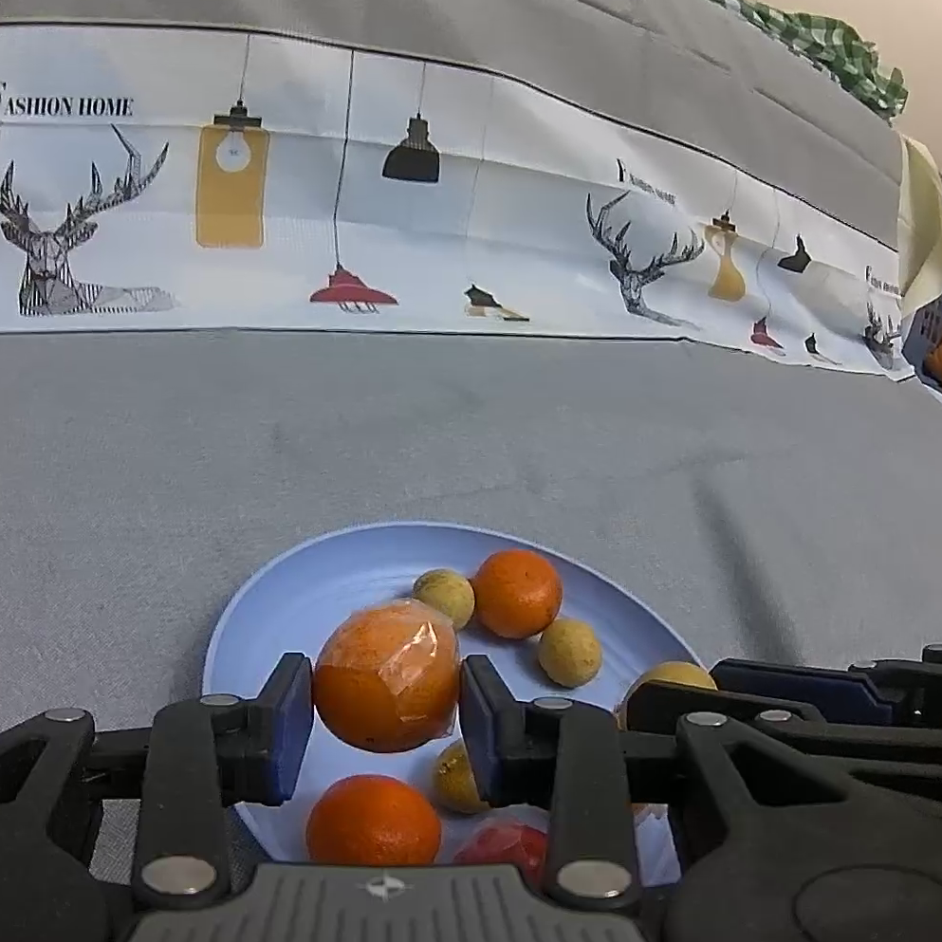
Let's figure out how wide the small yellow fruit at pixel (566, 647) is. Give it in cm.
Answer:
2.5
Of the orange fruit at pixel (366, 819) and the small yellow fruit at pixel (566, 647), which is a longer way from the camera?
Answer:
small yellow fruit
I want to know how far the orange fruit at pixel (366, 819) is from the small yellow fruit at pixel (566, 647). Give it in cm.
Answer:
12.3
